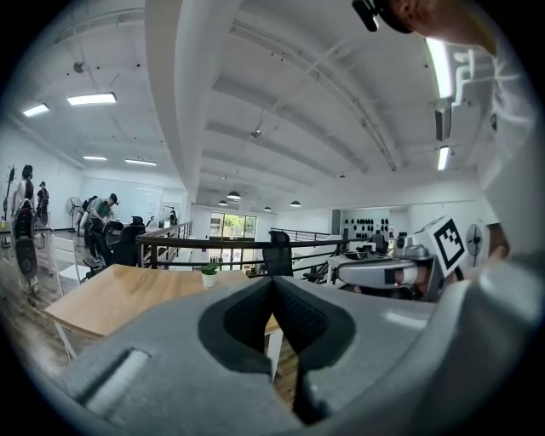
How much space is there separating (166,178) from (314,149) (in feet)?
19.373

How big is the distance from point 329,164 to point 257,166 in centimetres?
296.5

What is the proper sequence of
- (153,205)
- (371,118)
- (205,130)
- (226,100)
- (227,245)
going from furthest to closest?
1. (153,205)
2. (205,130)
3. (226,100)
4. (371,118)
5. (227,245)

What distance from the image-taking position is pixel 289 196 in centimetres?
709.2

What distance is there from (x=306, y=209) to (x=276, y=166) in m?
2.691

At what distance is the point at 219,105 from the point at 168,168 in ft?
12.339

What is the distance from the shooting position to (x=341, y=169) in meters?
5.058

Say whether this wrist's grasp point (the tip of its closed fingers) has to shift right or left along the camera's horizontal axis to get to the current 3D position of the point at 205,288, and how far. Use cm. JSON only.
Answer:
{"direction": "left", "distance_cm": 46.3}

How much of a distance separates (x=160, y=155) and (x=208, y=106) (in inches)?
124.05

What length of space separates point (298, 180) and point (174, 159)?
5.280 meters

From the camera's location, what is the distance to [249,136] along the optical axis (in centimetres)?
340.6

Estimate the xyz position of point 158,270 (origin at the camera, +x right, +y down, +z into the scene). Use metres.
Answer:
(-0.956, 0.470, 0.831)

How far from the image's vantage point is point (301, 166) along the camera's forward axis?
5097mm

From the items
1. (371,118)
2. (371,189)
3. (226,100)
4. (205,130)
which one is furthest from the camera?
(371,189)

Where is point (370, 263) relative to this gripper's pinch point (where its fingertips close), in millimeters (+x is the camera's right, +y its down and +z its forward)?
(127, 13, 36)

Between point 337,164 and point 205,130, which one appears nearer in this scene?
point 205,130

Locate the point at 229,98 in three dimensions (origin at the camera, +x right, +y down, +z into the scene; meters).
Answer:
(-0.892, -2.468, 2.085)

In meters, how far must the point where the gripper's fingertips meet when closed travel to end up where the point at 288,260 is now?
1.491

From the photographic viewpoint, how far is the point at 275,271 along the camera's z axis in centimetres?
126.7

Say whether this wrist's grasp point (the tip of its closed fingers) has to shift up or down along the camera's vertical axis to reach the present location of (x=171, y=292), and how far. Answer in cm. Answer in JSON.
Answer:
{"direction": "down", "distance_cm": 42.6}

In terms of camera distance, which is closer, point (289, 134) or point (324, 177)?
point (289, 134)

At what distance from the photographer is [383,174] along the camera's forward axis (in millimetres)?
4289

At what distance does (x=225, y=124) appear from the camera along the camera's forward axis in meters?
2.988

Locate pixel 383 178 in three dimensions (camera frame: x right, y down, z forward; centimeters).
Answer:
(464.9, -152.9, 425.6)

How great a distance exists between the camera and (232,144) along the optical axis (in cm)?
376.4

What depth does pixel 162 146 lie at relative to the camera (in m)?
3.387

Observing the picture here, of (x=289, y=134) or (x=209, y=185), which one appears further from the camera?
(x=209, y=185)
